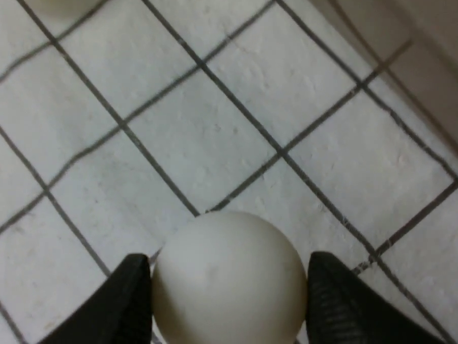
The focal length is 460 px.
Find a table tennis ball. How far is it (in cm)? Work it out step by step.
Location: (229, 298)
Edge pixels: (152, 278), (305, 278)
Apparent size = 305 − 152 = 153 px
True size ≈ 3.7 cm
Distance = focal length × true size / apparent size = 460 × 3.7 / 153 = 11.1 cm
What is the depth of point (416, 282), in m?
0.157
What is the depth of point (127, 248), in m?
0.169
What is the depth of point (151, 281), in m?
0.114
